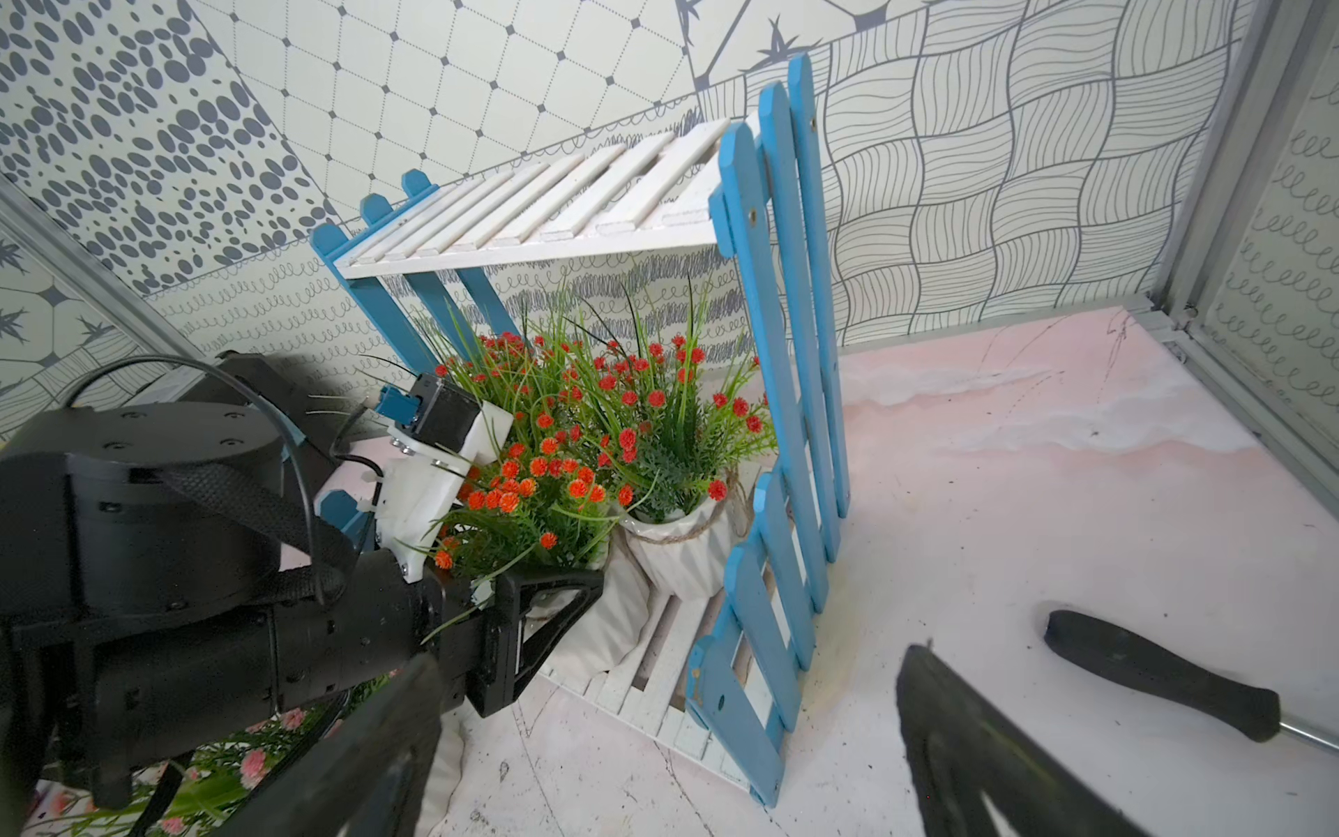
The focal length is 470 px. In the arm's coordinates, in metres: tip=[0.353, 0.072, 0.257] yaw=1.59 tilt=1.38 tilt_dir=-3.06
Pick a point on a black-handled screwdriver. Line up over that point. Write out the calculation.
Black-handled screwdriver: at (1159, 681)
Spot straight below the gripper: below the image
Error right in the image ≈ 0.196 m
Error up in the image ≈ 0.068 m
Image right, in the arm's axes = (cos(yaw), sin(yaw)) = (cos(1.59), sin(1.59)) = (-0.019, 1.000)
Image up, in the arm's axes = (-sin(yaw), cos(yaw)) = (-1.000, -0.019)
Move = error right × image right + error up × image up = 0.196 × (-0.019, 1.000) + 0.068 × (-1.000, -0.019) = (-0.072, 0.195) m
New position = tip + move = (0.353, 0.072) + (-0.072, 0.195) = (0.281, 0.267) m
Distance to move = √((-0.072)² + 0.195²) = 0.208 m
Lined up already (within 0.02 m)? 0.208 ≥ 0.02, so no
